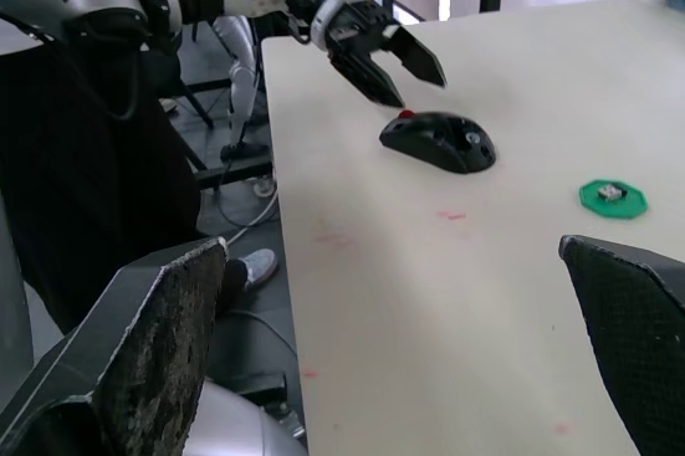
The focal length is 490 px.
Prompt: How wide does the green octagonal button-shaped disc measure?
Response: 4.7 centimeters

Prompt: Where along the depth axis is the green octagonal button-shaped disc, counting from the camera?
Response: 36.5 centimeters

